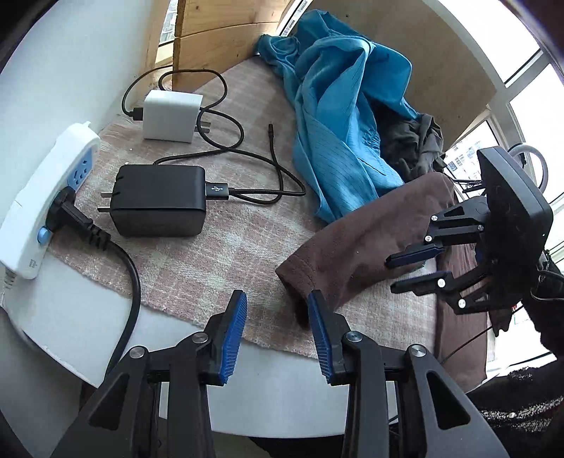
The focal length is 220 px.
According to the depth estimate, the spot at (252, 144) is 22 centimetres from the camera.
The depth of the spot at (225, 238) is 17 centimetres.
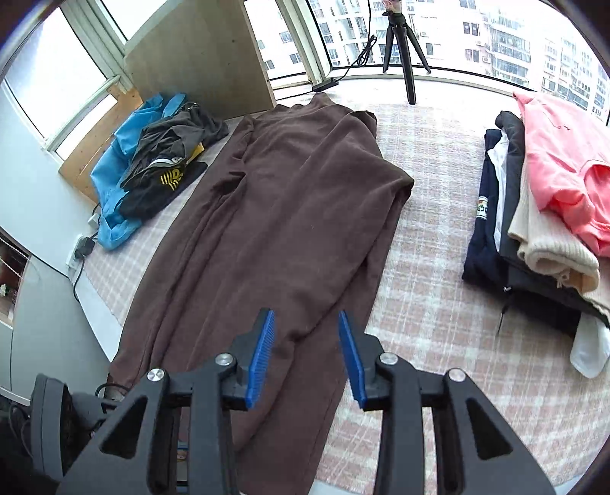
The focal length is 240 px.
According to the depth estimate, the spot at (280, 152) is 34 centimetres from the camera.
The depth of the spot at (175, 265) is 28 centimetres.
